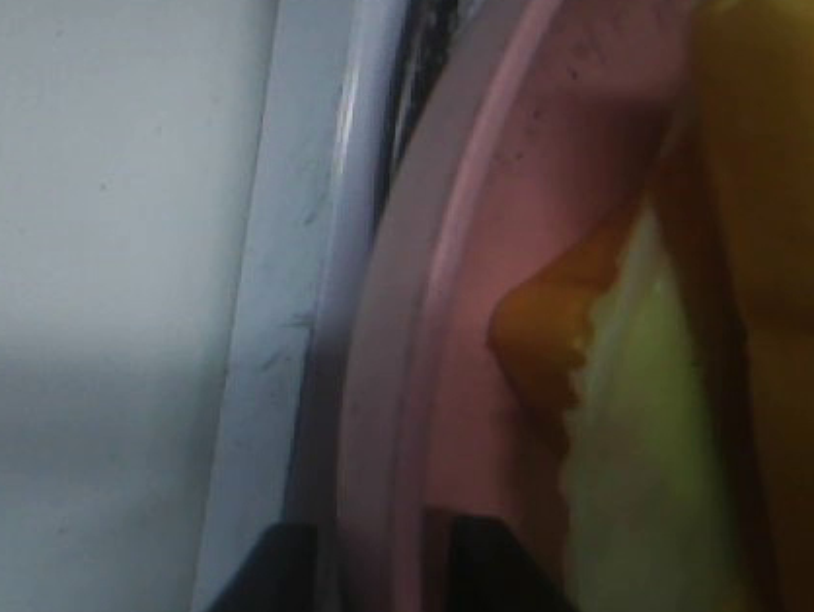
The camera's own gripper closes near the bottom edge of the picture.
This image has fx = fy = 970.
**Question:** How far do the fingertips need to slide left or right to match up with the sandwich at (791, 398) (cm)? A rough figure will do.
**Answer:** right: 5 cm

